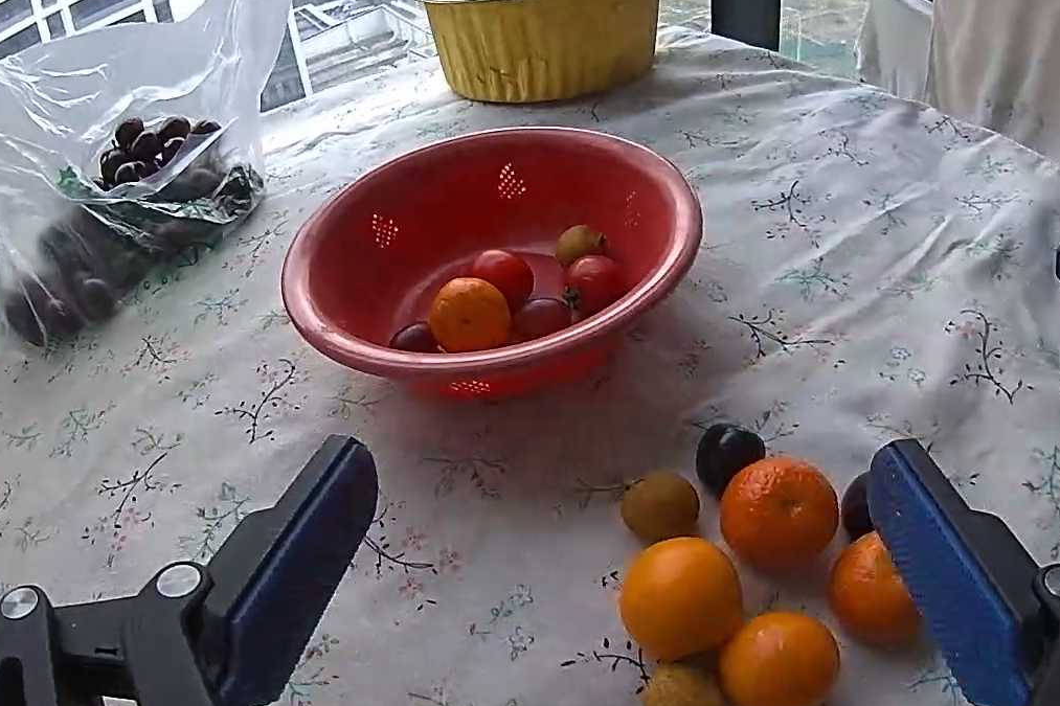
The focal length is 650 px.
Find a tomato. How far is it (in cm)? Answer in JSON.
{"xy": [503, 269], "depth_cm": 31.1}
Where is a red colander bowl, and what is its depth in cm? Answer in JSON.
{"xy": [369, 259], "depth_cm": 32.9}
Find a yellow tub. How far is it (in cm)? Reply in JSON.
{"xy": [590, 38], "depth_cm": 50.7}
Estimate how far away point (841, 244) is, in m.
0.36
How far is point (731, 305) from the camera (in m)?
0.32
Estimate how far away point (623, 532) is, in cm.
22.3
